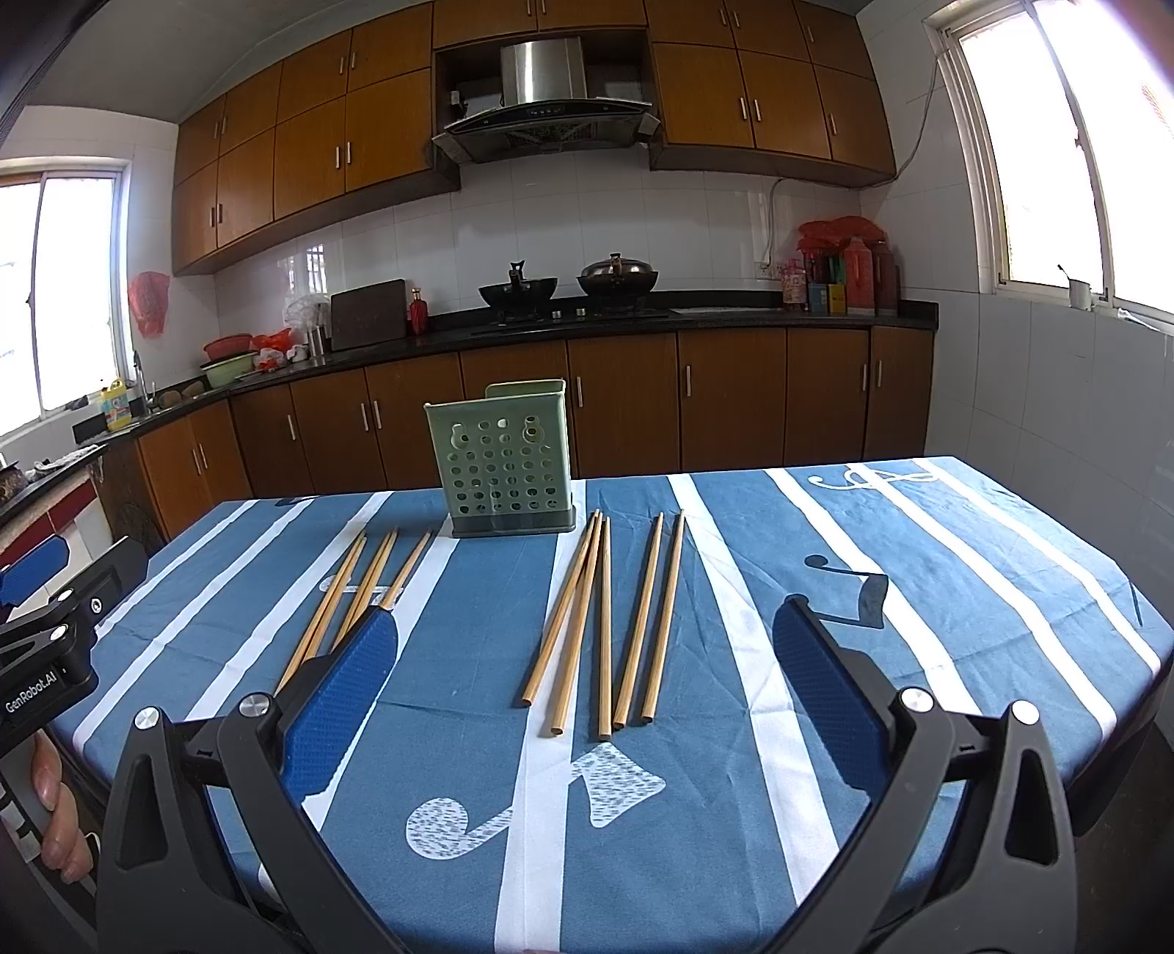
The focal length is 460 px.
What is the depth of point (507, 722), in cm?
23.7
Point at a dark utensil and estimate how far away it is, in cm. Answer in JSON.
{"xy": [621, 276], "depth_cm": 155.5}
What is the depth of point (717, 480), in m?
0.545
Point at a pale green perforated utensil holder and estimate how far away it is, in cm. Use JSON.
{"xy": [503, 459], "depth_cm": 42.2}
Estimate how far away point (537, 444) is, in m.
0.417
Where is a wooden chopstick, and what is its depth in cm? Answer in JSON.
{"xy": [654, 548], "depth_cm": 40.2}
